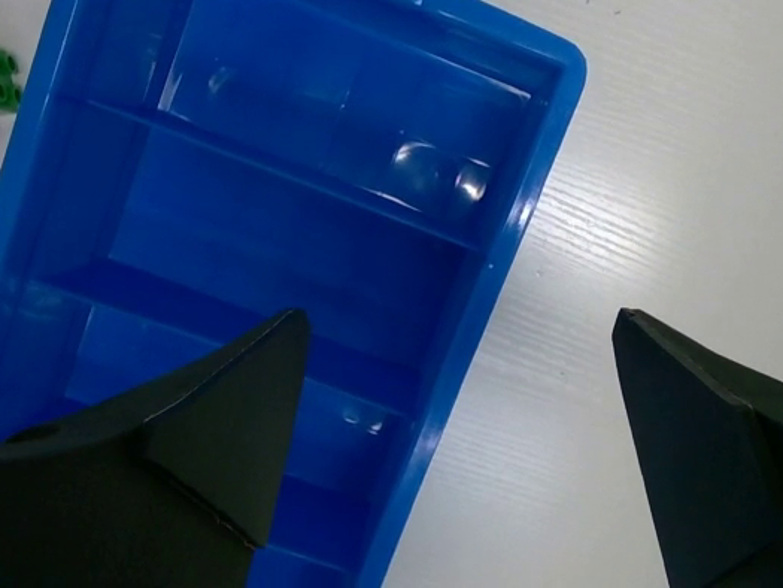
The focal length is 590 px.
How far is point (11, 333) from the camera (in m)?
0.25
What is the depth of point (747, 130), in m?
0.32
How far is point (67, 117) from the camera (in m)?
0.23
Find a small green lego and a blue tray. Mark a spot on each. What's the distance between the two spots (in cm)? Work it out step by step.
Small green lego: pixel (0, 88), depth ≈ 29.1 cm
Blue tray: pixel (272, 121), depth ≈ 30.3 cm
Gap across the image ≈ 13.4 cm
Depth gap = 30.3 - 29.1 = 1.2 cm
Total distance = sqrt(gap across the image^2 + depth gap^2) = sqrt(13.4^2 + 1.2^2) = 13.5 cm
